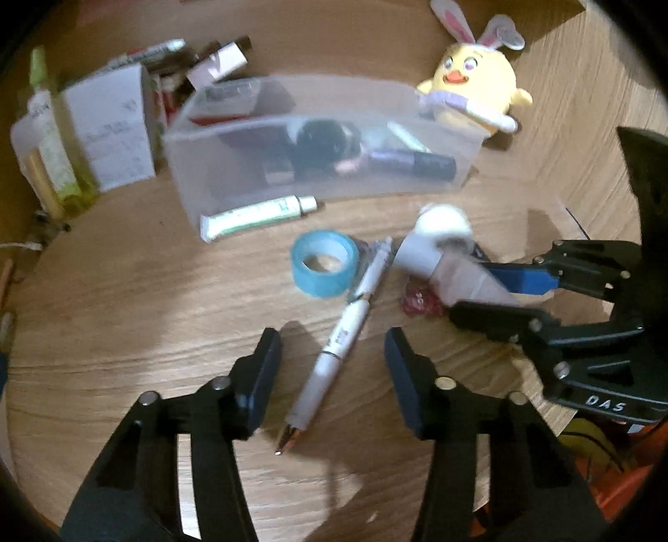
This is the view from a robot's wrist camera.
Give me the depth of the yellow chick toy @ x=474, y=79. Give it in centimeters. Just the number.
25.5
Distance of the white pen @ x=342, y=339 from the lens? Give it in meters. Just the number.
0.122
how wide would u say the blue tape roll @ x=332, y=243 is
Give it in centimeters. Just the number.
3.7
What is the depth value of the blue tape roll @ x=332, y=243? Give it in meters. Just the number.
0.155
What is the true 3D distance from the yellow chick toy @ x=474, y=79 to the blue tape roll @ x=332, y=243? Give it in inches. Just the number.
13.7
